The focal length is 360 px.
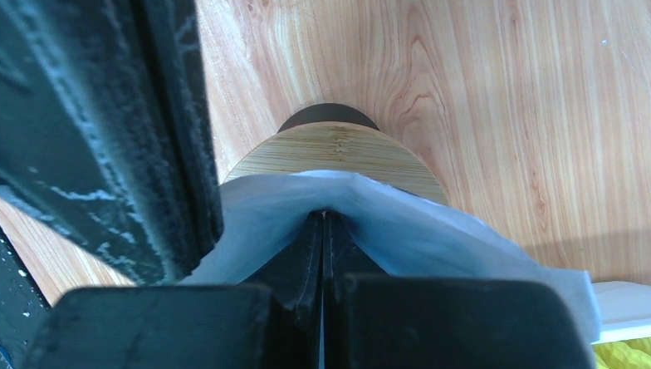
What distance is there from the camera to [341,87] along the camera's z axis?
10.34 inches

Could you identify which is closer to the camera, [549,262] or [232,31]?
[232,31]

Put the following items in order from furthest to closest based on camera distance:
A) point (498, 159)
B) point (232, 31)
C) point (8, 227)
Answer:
point (8, 227)
point (498, 159)
point (232, 31)

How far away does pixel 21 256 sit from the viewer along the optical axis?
1.027 feet

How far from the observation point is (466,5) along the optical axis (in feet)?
0.797

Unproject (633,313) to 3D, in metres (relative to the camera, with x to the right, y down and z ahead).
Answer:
(0.210, 0.088, 0.245)

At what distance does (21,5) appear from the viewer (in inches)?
1.16

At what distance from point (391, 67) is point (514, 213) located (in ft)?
0.511

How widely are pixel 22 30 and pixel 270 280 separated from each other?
6.0cm

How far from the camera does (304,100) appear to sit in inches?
10.47

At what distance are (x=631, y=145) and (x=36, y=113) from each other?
355 millimetres

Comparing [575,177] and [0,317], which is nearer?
[575,177]

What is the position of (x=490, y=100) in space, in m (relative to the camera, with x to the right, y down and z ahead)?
(0.122, -0.063, 0.263)

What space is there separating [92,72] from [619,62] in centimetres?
32.9

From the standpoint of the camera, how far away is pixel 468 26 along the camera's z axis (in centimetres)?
24.7

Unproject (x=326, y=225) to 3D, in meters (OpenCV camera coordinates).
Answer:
(0.000, 0.014, 0.120)

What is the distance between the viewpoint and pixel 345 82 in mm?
261

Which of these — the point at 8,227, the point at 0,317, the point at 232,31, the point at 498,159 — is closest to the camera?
the point at 232,31

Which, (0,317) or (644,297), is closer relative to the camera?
(644,297)

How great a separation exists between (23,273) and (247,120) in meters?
0.254

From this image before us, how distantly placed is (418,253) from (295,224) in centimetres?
3.8

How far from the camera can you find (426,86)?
26.1 centimetres

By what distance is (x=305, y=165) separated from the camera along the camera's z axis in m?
0.132
